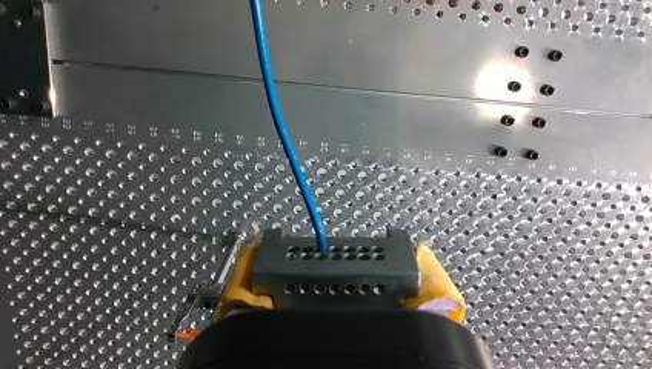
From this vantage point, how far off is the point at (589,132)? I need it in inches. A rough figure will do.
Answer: I'd say 17 inches.
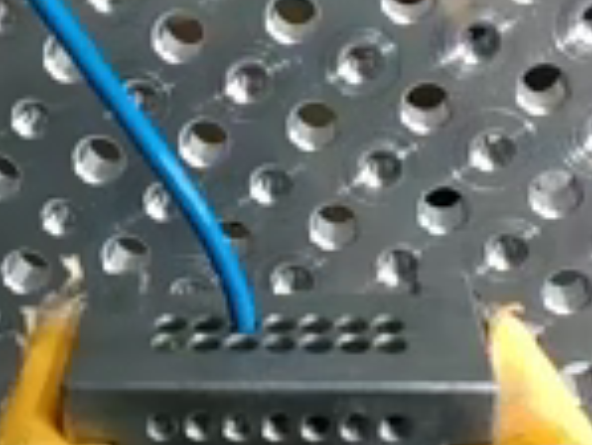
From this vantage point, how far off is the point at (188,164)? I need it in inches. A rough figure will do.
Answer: I'd say 9 inches.
